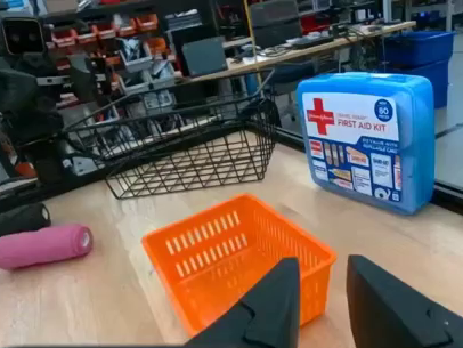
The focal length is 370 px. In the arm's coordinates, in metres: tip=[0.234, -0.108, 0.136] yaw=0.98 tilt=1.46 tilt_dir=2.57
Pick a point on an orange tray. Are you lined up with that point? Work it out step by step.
Orange tray: pixel (213, 251)
Where the gripper would land if lowered vertically: below the image
Error right in the image ≈ -0.106 m
Error up in the image ≈ 0.215 m
Image right, in the arm's axes = (cos(yaw), sin(yaw)) = (cos(0.98), sin(0.98)) = (0.557, 0.830)
Image up, in the arm's axes = (-sin(yaw), cos(yaw)) = (-0.830, 0.557)
Move = error right × image right + error up × image up = -0.106 × (0.557, 0.830) + 0.215 × (-0.830, 0.557) = (-0.237, 0.032) m
New position = tip + move = (0.234, -0.108) + (-0.237, 0.032) = (-0.003, -0.076) m
Distance to move = √((-0.237)² + 0.032²) = 0.239 m
Lined up (within 0.02 m)? 0.239 ≥ 0.02, so no
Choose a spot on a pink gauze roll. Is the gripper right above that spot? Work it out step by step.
Pink gauze roll: pixel (59, 243)
Where the gripper would land if lowered vertically: below the image
Error right in the image ≈ -0.297 m
Error up in the image ≈ 0.269 m
Image right, in the arm's axes = (cos(yaw), sin(yaw)) = (cos(0.98), sin(0.98)) = (0.557, 0.830)
Image up, in the arm's axes = (-sin(yaw), cos(yaw)) = (-0.830, 0.557)
Move = error right × image right + error up × image up = -0.297 × (0.557, 0.830) + 0.269 × (-0.830, 0.557) = (-0.389, -0.097) m
New position = tip + move = (0.234, -0.108) + (-0.389, -0.097) = (-0.155, -0.205) m
Distance to move = √((-0.389)² + (-0.097)²) = 0.401 m
Lined up (within 0.02 m)? 0.401 ≥ 0.02, so no
